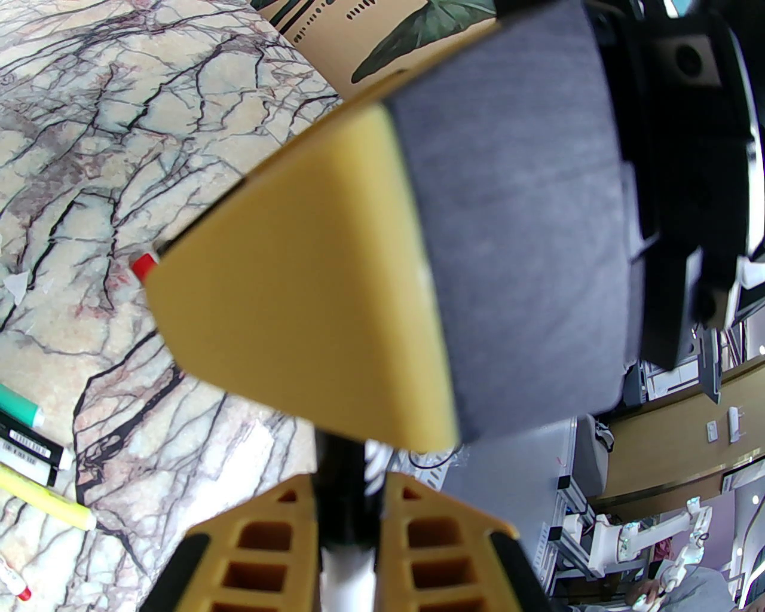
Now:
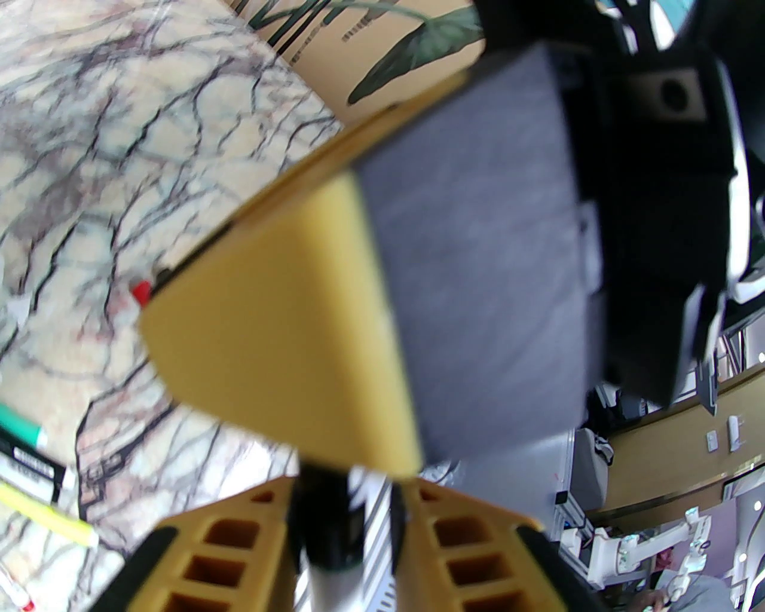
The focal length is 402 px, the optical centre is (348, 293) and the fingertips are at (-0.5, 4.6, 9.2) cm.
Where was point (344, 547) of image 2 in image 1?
[356, 527]
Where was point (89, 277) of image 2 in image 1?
[88, 253]
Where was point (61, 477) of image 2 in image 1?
[58, 458]
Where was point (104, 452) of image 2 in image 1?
[102, 431]
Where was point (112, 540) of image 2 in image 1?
[110, 523]
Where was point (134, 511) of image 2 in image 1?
[133, 492]
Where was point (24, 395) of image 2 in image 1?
[20, 375]
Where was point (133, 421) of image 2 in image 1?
[132, 400]
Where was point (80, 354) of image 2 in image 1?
[78, 331]
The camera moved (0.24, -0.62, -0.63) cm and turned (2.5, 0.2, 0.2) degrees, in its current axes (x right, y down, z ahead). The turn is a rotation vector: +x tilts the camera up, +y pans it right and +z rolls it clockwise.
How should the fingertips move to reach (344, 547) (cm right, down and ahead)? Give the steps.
In image 1: (356, 527)
Lens distortion: too large to triangulate
Estimated depth ≈ 8.0 cm
Right of the camera ≈ -0.1 cm
Down from the camera ≈ 6.0 cm
From the fingertips = (right, down, depth) - fingertips = (-0.1, 6.0, 8.0) - (-0.5, 4.6, 9.2) = (0.4, 1.4, -1.2) cm
Is that point where the fingertips would close? yes
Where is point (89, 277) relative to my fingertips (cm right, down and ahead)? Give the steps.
In image 1: (88, 253)
Lens distortion: small
Without the rotation = (88, 253) rotated by (-2.5, -0.2, -0.2) degrees = (87, 271)
Disparity in y = 271 - 277 = -6 px, too small to triangulate
Estimated depth ≈ 24.8 cm
Right of the camera ≈ -19.2 cm
Down from the camera ≈ -1.2 cm
From the fingertips = (right, down, depth) - fingertips = (-19.2, -1.2, 24.8) - (-0.5, 4.6, 9.2) = (-18.7, -5.8, 15.6) cm
Is that point where the fingertips would close? no
